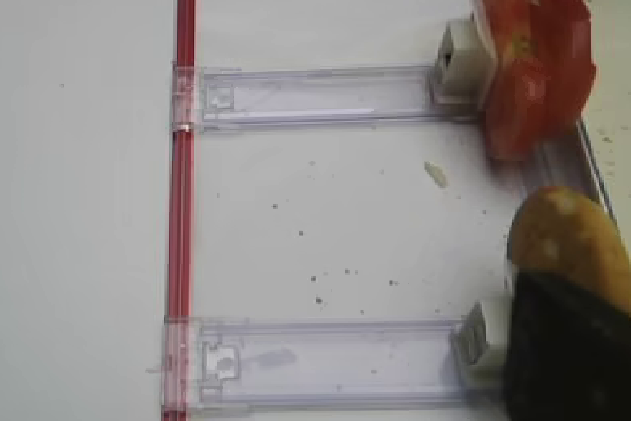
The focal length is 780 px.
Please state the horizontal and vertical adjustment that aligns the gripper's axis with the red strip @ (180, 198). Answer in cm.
left 1.1 centimeters and down 8.9 centimeters
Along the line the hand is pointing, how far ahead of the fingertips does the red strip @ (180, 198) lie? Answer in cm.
24.0 centimeters
